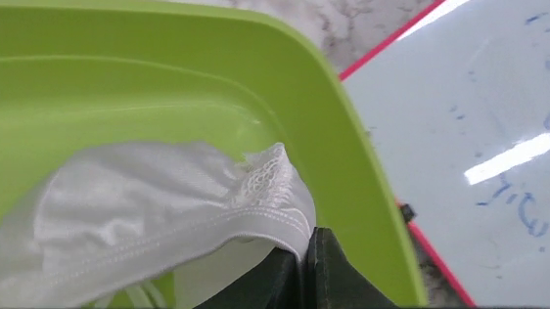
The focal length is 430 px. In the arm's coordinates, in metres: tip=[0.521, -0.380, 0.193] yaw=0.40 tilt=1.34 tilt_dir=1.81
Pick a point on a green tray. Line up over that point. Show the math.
Green tray: pixel (51, 74)
Going straight down, the gripper lands at: (177, 296)
Gap right in the picture: about -0.096 m
Gap up in the picture: about 0.119 m
Picture right, in the arm's axes = (cos(yaw), sin(yaw)) = (cos(0.40), sin(0.40)) = (0.921, 0.389)
Picture up, in the arm's axes = (-sin(yaw), cos(yaw)) = (-0.389, 0.921)
Move = gap right * picture right + gap up * picture up = -0.096 * (0.921, 0.389) + 0.119 * (-0.389, 0.921) = (-0.135, 0.072) m
New position = tip + move = (0.521, -0.380) + (-0.135, 0.072) = (0.386, -0.308) m
Distance to move = sqrt((-0.135)^2 + 0.072^2) = 0.153 m
Lined up before the move (within 0.02 m)? 0.153 >= 0.02, so no
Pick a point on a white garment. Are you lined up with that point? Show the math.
White garment: pixel (146, 204)
Going straight down, the gripper lands at: (177, 296)
Gap right in the picture: about -0.042 m
Gap up in the picture: about 0.026 m
Picture right, in the arm's axes = (cos(yaw), sin(yaw)) = (cos(0.40), sin(0.40)) = (0.921, 0.389)
Picture up, in the arm's axes = (-sin(yaw), cos(yaw)) = (-0.389, 0.921)
Move = gap right * picture right + gap up * picture up = -0.042 * (0.921, 0.389) + 0.026 * (-0.389, 0.921) = (-0.049, 0.008) m
New position = tip + move = (0.521, -0.380) + (-0.049, 0.008) = (0.472, -0.372) m
Distance to move = sqrt((-0.049)^2 + 0.008^2) = 0.050 m
Lined up (within 0.02 m)? 0.050 >= 0.02, so no
